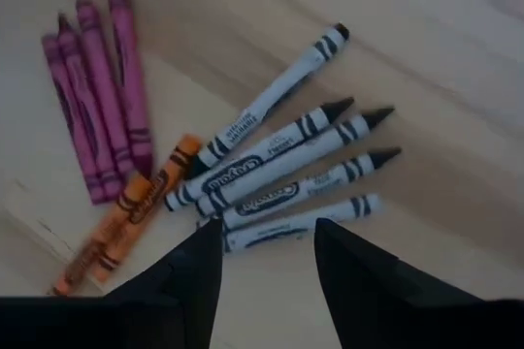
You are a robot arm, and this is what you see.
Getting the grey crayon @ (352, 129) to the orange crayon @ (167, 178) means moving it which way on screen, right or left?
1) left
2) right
1)
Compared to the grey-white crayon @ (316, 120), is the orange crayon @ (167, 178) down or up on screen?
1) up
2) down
2)
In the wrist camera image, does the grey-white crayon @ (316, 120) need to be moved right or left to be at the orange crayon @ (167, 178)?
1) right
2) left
2)
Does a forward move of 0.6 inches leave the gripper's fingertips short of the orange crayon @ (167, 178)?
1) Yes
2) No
1)
